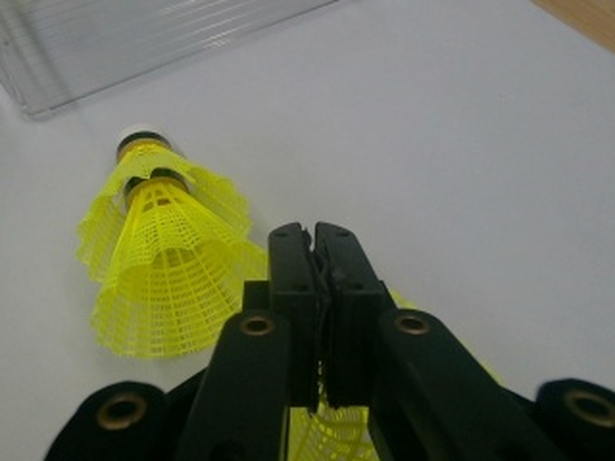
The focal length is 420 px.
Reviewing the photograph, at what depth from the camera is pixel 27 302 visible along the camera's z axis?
166mm

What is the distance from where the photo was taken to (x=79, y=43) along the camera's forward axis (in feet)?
0.81

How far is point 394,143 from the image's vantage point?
22.9 cm

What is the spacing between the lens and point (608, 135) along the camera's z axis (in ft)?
0.81

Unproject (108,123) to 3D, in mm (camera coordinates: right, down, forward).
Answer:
(-108, -58, 218)

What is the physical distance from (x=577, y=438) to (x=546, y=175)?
0.663 ft

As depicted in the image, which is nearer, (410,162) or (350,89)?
(410,162)

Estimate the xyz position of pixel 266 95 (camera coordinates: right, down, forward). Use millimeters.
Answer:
(-24, -78, 238)

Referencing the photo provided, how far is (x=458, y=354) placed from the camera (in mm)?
68

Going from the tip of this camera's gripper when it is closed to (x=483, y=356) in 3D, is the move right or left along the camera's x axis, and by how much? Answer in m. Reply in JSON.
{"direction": "right", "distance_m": 0.072}

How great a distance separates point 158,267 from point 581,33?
1.013 feet

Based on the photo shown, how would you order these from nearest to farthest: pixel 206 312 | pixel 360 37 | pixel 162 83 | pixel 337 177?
pixel 206 312
pixel 337 177
pixel 162 83
pixel 360 37

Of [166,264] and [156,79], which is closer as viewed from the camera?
[166,264]

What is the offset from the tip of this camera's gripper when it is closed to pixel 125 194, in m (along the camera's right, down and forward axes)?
(-0.070, -0.020, 0.046)

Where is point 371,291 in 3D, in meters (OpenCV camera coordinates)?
(0.012, 0.012, 0.081)

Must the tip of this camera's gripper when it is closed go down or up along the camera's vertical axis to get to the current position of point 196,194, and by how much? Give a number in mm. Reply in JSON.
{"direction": "up", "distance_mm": 21}

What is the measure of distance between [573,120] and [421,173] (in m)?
0.10

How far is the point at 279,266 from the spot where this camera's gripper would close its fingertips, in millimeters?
23

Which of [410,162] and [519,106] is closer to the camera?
[410,162]

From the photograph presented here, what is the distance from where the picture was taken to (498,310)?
0.612ft

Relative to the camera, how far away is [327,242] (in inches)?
4.01

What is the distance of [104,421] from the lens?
5.2 cm

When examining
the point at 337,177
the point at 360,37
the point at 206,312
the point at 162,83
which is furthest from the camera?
the point at 360,37

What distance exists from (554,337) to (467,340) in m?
0.04

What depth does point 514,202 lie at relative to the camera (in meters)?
0.22

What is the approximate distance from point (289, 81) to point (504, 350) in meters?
0.18
